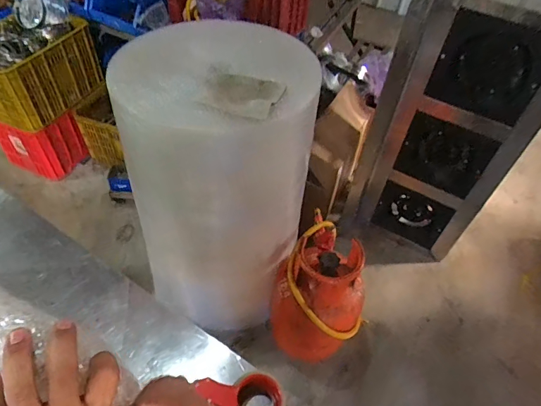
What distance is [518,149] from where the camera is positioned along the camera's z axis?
1.291 meters

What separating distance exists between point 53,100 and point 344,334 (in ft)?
5.479

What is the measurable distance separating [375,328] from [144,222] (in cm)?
97.5

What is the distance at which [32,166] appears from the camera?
2.051 m

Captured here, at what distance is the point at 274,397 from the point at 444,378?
1.210m

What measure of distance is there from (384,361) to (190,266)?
83.1 centimetres

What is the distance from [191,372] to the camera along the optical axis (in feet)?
2.513

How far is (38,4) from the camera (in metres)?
1.795

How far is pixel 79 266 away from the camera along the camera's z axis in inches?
35.59

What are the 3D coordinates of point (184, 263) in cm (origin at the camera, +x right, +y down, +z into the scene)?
(-29.1, 20.3, 132.3)

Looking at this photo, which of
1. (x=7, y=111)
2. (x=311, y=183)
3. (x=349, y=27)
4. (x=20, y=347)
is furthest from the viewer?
(x=349, y=27)

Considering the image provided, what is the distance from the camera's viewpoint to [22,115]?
1771mm

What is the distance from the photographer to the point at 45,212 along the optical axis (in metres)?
2.058

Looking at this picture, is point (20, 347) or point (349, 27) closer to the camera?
point (20, 347)

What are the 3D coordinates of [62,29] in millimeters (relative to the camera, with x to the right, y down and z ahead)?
(-1006, -836, 1895)

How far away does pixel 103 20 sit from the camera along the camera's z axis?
1.894m

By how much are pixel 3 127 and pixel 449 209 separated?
210.7 cm

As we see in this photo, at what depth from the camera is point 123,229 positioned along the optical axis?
6.149 ft

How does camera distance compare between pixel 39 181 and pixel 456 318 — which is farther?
pixel 39 181

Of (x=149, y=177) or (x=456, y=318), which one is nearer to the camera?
(x=149, y=177)

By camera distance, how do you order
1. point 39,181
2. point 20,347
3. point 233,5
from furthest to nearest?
point 39,181 > point 233,5 > point 20,347

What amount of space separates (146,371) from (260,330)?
0.778 meters

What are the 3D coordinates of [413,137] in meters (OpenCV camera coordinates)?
(0.547, -0.253, 1.505)
